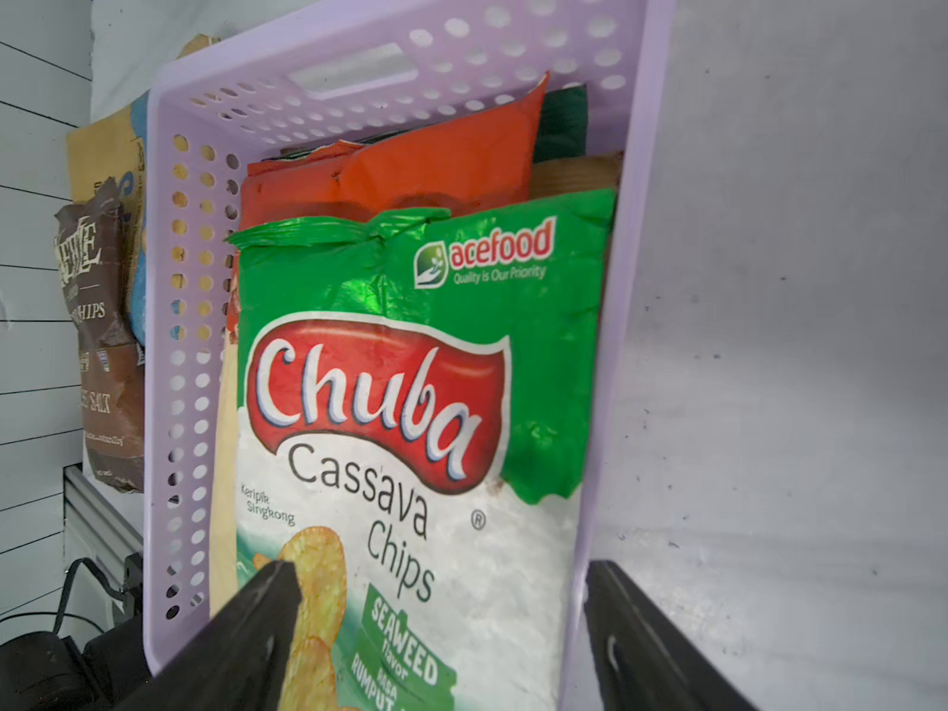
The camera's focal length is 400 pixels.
Which way is the brown bag near (90, 238) from the fingertips, left or right, and how far? No need to be exact. Tell me briefly. 13 in to the left, more or less.
Compared with the jaws, is the lilac basket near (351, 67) on the left or the right? Tell me briefly. left
Which way is the green bag near (418, 342) from the hand, and how far along each of the hand's axes? No need to be exact. Answer in a sentence. 0 in to the left, 1 in up and 3 in forward to get there.
